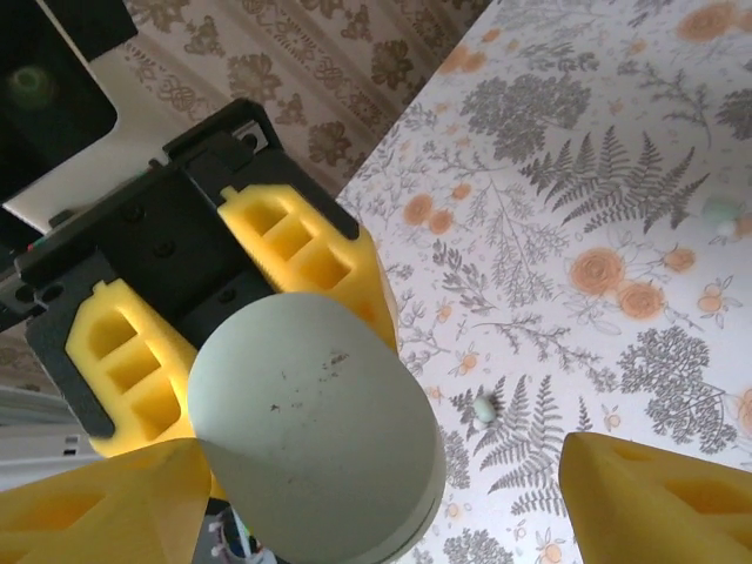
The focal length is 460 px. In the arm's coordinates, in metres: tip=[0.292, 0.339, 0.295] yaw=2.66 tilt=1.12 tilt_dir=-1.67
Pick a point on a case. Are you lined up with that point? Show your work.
Case: at (311, 429)
Going straight down, the gripper lands at: (385, 456)
Offset right in the image ≈ -0.001 m
Offset up in the image ≈ 0.002 m
Image right, in the arm's axes = (cos(yaw), sin(yaw)) = (cos(2.66), sin(2.66)) = (-0.886, 0.463)
Image up, in the arm's axes = (-sin(yaw), cos(yaw)) = (-0.463, -0.886)
Move = offset right × image right + offset up × image up = -0.001 × (-0.886, 0.463) + 0.002 × (-0.463, -0.886) = (0.000, -0.002) m
New position = tip + move = (0.292, 0.339) + (0.000, -0.002) = (0.292, 0.337) m
Distance to move = √(0.000² + (-0.002)²) = 0.002 m
Lined up (within 0.02 m)? 0.002 < 0.02, so yes
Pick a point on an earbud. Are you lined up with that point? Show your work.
Earbud: at (483, 409)
Going straight down, the gripper lands at: (385, 456)
Offset right in the image ≈ -0.100 m, ignoring height (the point only appears right of the landing spot because of the viewpoint)
Offset up in the image ≈ 0.088 m
Image right, in the arm's axes = (cos(yaw), sin(yaw)) = (cos(2.66), sin(2.66)) = (-0.886, 0.463)
Image up, in the arm's axes = (-sin(yaw), cos(yaw)) = (-0.463, -0.886)
Move = offset right × image right + offset up × image up = -0.100 × (-0.886, 0.463) + 0.088 × (-0.463, -0.886) = (0.048, -0.124) m
New position = tip + move = (0.292, 0.339) + (0.048, -0.124) = (0.340, 0.215) m
Distance to move = √(0.048² + (-0.124)²) = 0.133 m
Lined up (within 0.02 m)? 0.133 ≥ 0.02, so no
